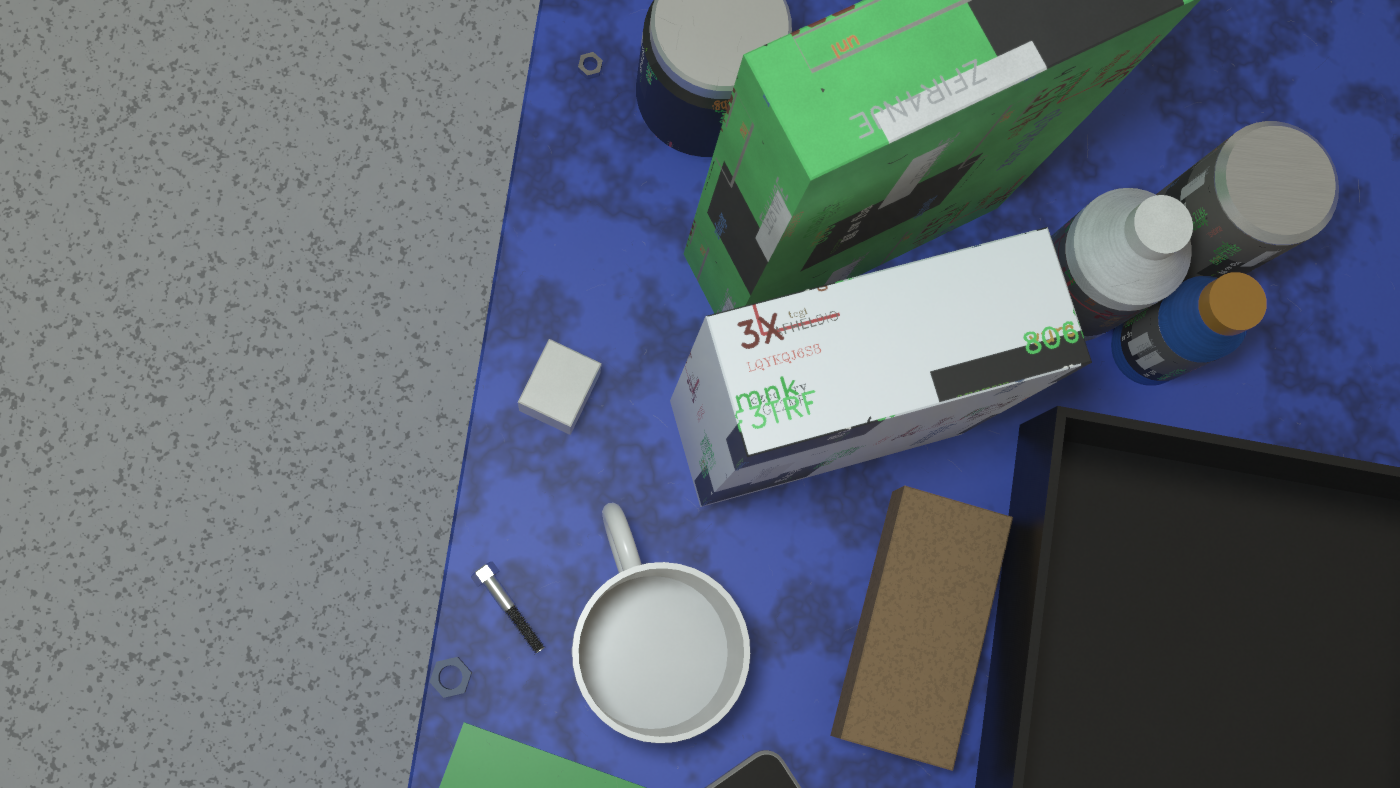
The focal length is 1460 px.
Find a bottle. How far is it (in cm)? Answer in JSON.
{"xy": [1123, 256], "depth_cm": 74.0}
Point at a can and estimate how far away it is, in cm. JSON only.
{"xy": [1255, 197], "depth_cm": 74.0}
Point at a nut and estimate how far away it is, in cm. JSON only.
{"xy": [591, 58], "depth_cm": 84.4}
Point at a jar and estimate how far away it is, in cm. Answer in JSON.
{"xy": [699, 64], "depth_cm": 74.8}
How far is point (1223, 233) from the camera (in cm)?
75.5
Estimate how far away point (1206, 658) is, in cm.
81.8
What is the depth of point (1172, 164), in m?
0.871
